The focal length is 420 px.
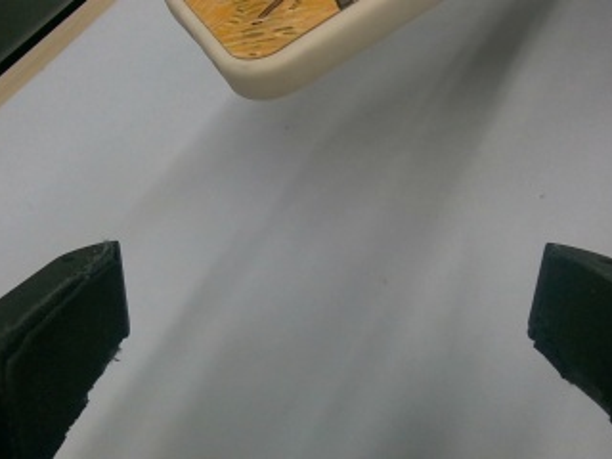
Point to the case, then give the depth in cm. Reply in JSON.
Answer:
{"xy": [287, 44], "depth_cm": 10.8}

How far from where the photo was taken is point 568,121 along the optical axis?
0.631ft

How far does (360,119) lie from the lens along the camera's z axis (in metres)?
0.222

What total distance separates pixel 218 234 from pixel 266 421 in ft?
0.295

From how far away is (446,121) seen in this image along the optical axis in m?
0.208

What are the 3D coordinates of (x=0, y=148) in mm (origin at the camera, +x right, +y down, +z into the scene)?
(-217, -58, 285)

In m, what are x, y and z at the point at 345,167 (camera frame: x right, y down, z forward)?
(0.019, -0.031, 0.207)

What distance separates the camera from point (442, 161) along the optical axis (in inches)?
7.73

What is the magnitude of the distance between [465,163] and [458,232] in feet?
0.121

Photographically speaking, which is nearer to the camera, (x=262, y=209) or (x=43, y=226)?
(x=262, y=209)

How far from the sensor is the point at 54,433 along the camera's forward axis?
65 millimetres

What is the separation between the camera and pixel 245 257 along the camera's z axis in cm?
19.3

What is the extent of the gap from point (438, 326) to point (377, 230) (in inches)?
1.91

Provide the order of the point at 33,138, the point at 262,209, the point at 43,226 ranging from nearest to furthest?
1. the point at 262,209
2. the point at 43,226
3. the point at 33,138

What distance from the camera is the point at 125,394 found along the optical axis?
0.170 meters

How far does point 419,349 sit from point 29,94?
339 millimetres

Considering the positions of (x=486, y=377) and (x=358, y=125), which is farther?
(x=358, y=125)

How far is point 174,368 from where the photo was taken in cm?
17.2
